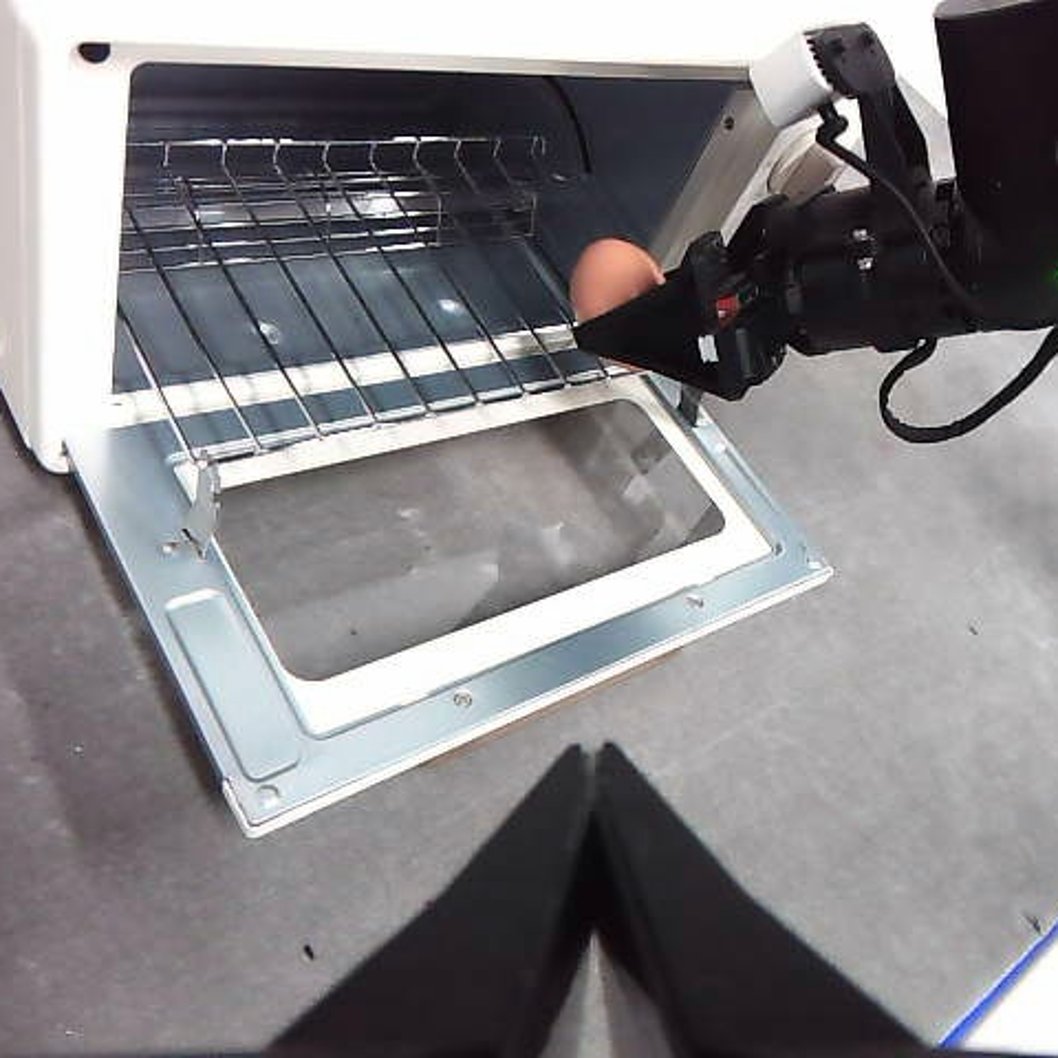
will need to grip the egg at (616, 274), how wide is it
4.1cm
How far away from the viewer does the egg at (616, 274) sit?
45.0cm
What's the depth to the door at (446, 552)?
45.3cm
